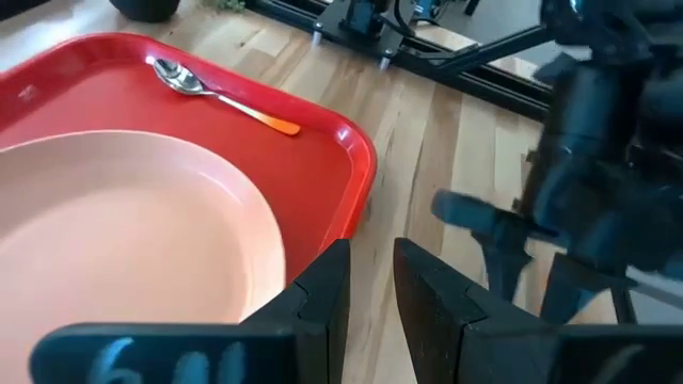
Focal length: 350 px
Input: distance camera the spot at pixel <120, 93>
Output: 36.5 cm.
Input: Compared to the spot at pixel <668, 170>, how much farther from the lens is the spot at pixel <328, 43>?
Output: 31.5 cm.
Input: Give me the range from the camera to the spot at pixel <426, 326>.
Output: 7.6 cm.
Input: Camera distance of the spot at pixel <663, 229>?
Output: 19.7 cm.
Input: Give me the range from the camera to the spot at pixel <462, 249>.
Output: 34.3 cm.
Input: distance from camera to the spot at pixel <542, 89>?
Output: 53.7 cm.
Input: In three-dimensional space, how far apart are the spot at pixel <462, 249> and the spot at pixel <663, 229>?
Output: 16.4 cm.
